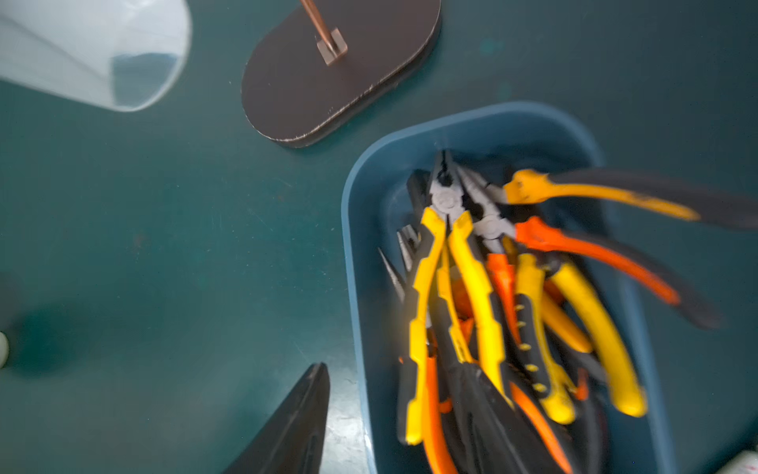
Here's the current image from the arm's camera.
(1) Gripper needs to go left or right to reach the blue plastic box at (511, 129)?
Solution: Right.
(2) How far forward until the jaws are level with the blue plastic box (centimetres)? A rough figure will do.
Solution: 13 cm.
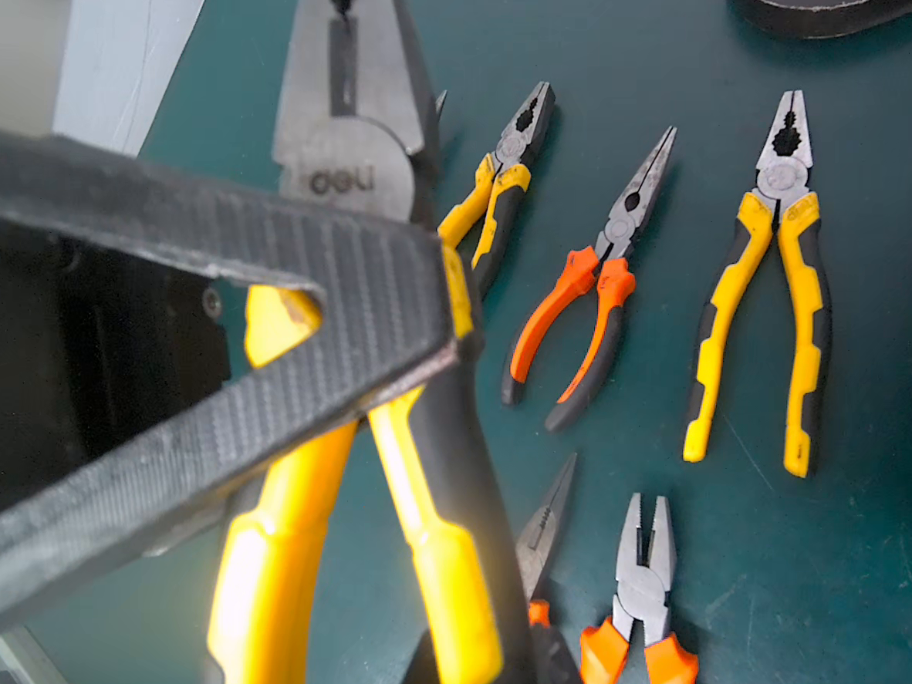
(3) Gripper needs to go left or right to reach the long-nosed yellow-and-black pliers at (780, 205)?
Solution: Right.
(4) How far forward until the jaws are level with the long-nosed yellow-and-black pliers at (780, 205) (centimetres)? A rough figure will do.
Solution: 19 cm.
